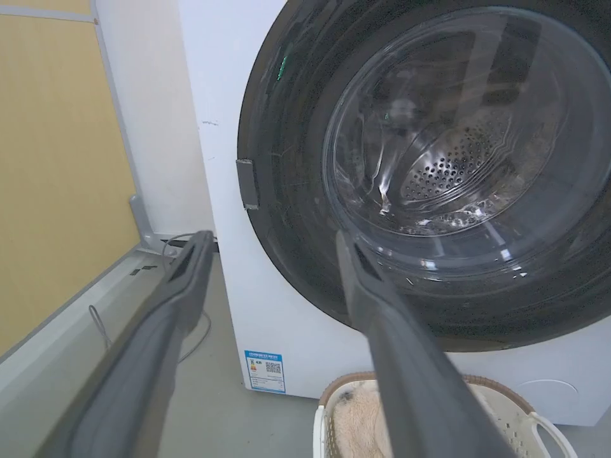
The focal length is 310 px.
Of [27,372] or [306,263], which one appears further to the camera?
[27,372]

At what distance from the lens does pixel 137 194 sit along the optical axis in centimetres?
101.9

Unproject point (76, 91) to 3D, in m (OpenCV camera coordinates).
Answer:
(-0.602, -0.361, 0.749)

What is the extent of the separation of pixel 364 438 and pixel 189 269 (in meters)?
0.471

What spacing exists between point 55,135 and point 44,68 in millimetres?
155

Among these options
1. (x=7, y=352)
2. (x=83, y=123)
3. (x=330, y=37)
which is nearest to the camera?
(x=330, y=37)

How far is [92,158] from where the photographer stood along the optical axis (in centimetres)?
82.6

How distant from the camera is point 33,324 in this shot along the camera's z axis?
2.287 ft

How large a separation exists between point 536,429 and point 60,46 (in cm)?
119.2

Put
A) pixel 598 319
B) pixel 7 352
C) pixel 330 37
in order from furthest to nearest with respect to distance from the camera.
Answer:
pixel 7 352
pixel 598 319
pixel 330 37

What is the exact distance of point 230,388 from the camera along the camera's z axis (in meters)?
0.648

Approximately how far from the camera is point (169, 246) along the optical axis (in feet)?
3.548

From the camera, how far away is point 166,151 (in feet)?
3.171

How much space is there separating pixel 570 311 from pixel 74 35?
1.134m

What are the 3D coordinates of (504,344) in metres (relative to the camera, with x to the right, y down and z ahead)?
(0.251, 0.147, 0.410)

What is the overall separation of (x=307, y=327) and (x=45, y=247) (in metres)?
0.686

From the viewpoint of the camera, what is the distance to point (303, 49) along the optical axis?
296 mm

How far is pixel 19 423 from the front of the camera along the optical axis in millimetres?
578

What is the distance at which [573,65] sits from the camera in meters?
0.310

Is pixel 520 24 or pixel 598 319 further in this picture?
pixel 598 319

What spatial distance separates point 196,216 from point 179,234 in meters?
0.106

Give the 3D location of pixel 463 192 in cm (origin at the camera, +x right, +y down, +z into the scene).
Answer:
(21.4, -5.0, 43.6)

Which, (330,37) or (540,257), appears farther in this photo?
(540,257)
